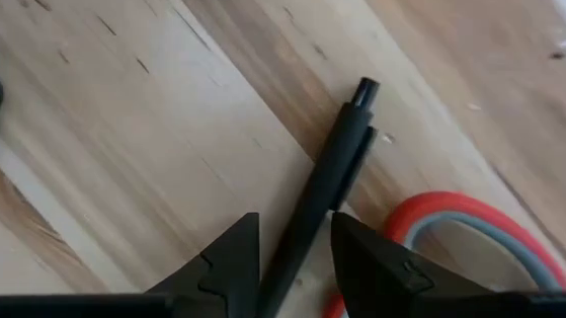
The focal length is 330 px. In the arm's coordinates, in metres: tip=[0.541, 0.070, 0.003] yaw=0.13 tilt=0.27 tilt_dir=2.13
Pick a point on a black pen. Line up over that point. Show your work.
Black pen: pixel (318, 215)
Where the gripper would land: (300, 225)
Gap right in the image ≈ 0.006 m
Gap up in the image ≈ 0.004 m
Image right, in the arm's axes = (cos(yaw), sin(yaw)) = (cos(0.13), sin(0.13)) = (0.992, 0.130)
Image up, in the arm's axes = (-sin(yaw), cos(yaw)) = (-0.130, 0.992)
Move = gap right · image right + gap up · image up = 0.006 · (0.992, 0.130) + 0.004 · (-0.130, 0.992) = (0.005, 0.005) m
Goal = tip + move = (0.541, 0.070) + (0.005, 0.005) = (0.546, 0.075) m
Length of the move = √(0.005² + 0.005²) = 0.007 m
Lined up before the move (within 0.02 m)? 0.007 < 0.02, so yes
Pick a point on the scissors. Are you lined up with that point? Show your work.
Scissors: pixel (465, 222)
Where the gripper would land: (300, 225)
Gap right in the image ≈ 0.052 m
Gap up in the image ≈ 0.003 m
Image right, in the arm's axes = (cos(yaw), sin(yaw)) = (cos(0.13), sin(0.13)) = (0.992, 0.130)
Image up, in the arm's axes = (-sin(yaw), cos(yaw)) = (-0.130, 0.992)
Move = gap right · image right + gap up · image up = 0.052 · (0.992, 0.130) + 0.003 · (-0.130, 0.992) = (0.051, 0.010) m
Goal = tip + move = (0.541, 0.070) + (0.051, 0.010) = (0.592, 0.080) m
Length of the move = √(0.051² + 0.010²) = 0.052 m
Lined up (within 0.02 m)? 0.052 ≥ 0.02, so no
